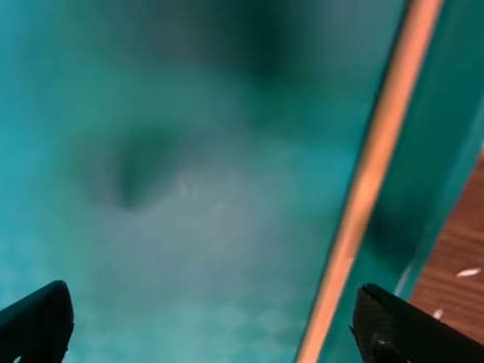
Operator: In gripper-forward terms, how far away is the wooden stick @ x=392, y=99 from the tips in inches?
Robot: 0.8
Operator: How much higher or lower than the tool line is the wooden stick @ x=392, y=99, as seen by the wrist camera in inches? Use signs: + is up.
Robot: 2.1
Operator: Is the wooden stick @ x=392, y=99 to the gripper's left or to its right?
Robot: right
